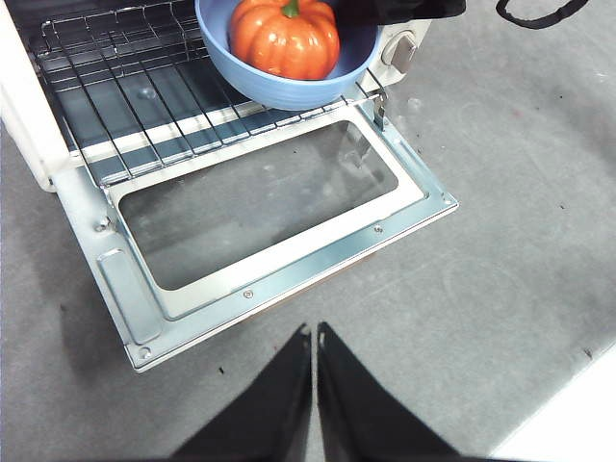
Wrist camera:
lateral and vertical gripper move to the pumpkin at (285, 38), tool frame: 2 cm left, 9 cm up
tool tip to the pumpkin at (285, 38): 24 cm
